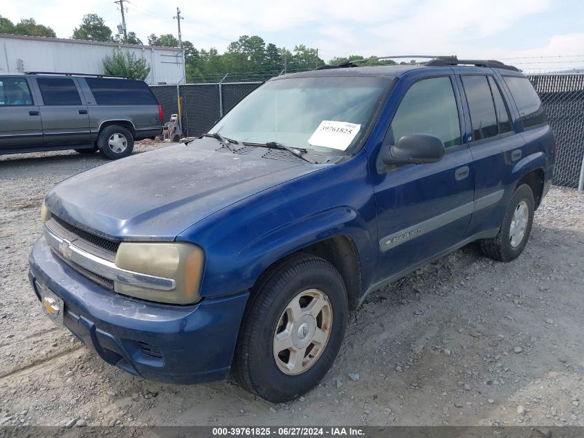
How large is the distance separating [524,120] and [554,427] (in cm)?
291

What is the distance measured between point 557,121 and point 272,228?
7525 millimetres

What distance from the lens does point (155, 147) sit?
13.6 meters

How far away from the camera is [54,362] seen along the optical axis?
3046 millimetres

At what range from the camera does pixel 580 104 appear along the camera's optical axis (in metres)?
7.74

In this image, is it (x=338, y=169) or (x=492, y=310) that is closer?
(x=338, y=169)

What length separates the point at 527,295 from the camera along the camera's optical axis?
4025 millimetres

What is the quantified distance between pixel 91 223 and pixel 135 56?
107 ft

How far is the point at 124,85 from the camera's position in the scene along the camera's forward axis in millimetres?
11364

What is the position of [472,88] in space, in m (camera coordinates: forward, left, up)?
(3.88, -1.49, 1.07)

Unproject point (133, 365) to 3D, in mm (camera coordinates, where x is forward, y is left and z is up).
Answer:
(2267, 760, -702)

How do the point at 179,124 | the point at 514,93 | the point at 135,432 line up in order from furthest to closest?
1. the point at 179,124
2. the point at 514,93
3. the point at 135,432

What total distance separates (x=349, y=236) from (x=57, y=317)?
1694mm

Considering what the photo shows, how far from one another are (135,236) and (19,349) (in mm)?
1657

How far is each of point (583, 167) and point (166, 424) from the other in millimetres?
7501

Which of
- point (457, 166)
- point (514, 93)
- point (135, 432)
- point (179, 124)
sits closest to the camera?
point (135, 432)

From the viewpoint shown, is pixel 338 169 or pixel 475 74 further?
pixel 475 74

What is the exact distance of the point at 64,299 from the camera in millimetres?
2499

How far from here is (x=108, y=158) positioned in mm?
11208

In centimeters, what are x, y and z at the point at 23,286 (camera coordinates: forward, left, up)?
(411, 234, -59)

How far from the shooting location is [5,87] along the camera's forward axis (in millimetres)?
9637

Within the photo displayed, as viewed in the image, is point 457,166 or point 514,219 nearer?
point 457,166

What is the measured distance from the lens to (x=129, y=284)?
2232 mm
